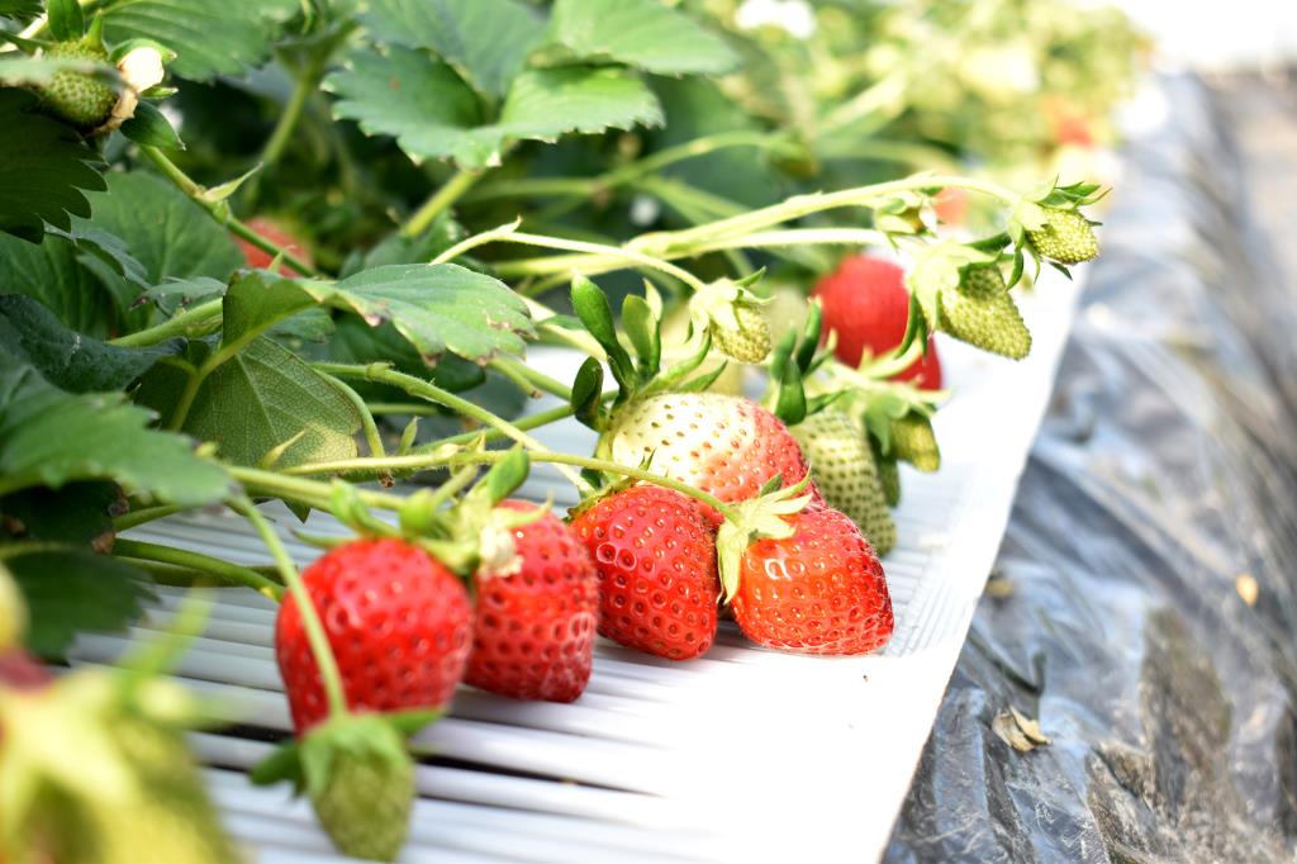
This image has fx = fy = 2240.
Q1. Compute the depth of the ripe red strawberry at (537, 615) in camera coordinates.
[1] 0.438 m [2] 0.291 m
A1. 1

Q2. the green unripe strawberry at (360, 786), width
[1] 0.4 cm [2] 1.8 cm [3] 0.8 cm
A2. 2

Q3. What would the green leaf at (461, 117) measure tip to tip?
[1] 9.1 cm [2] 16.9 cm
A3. 1

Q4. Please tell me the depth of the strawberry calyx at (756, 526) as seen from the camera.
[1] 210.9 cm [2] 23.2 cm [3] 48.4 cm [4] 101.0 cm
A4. 3

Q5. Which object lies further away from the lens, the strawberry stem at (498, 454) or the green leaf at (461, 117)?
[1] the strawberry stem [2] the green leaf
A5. 2

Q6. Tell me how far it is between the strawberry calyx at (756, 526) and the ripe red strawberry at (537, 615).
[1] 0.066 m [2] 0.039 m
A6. 1

